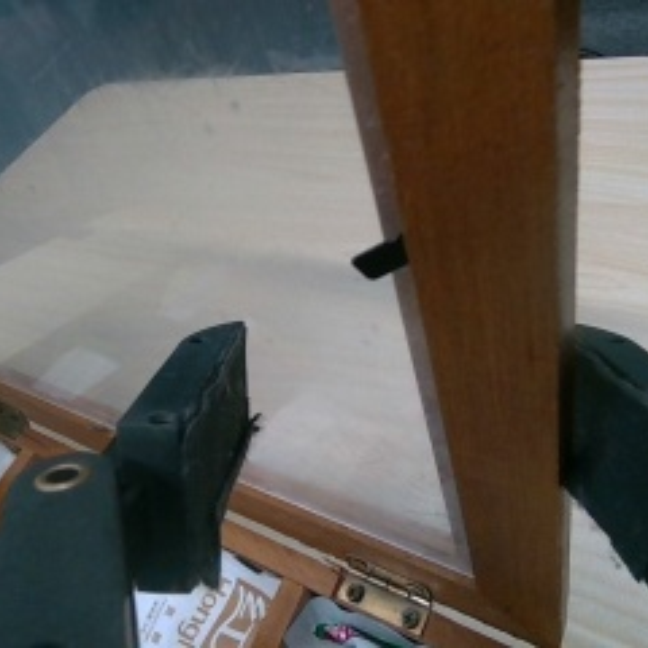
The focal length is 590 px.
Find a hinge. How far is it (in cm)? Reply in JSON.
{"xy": [379, 592], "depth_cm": 15.1}
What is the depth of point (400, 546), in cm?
15.1
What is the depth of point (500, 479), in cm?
8.8
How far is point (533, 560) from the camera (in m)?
0.10
